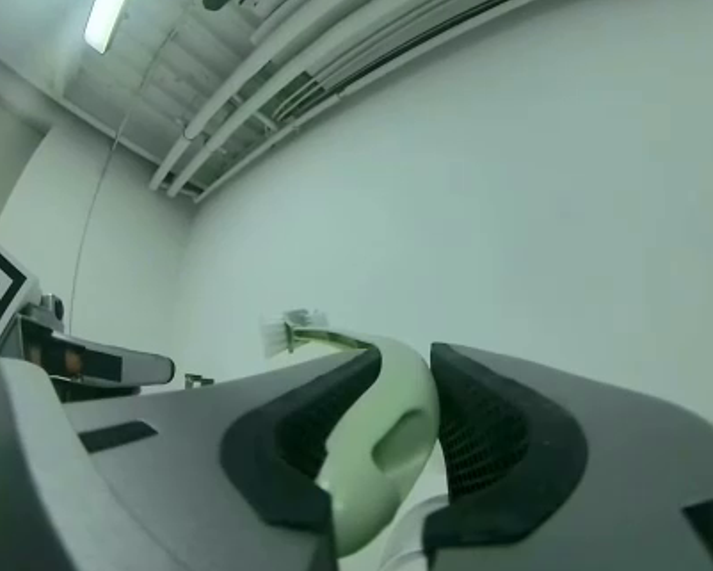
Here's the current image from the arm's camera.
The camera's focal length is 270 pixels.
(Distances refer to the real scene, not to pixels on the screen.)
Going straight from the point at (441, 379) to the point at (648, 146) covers 80.8 centimeters.
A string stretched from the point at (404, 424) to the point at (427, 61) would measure 139.7 centimeters.
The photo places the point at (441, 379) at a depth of 10.7 centimeters.
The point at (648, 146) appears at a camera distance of 36.0 centimeters.
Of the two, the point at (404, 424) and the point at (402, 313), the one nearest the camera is the point at (404, 424).
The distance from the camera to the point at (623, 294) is 41.0 centimeters.
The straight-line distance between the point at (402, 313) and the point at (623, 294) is 56.6 centimeters.
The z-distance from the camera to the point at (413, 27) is 85.4 centimeters.
